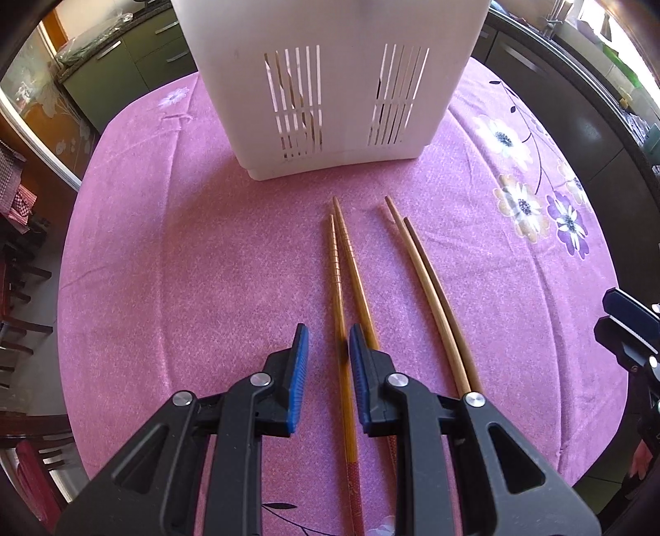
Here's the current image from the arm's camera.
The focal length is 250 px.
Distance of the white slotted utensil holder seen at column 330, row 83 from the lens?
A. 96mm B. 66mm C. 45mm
A

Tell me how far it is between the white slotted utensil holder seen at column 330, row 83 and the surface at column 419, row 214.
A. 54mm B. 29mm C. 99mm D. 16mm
C

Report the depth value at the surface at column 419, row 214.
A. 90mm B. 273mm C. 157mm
C

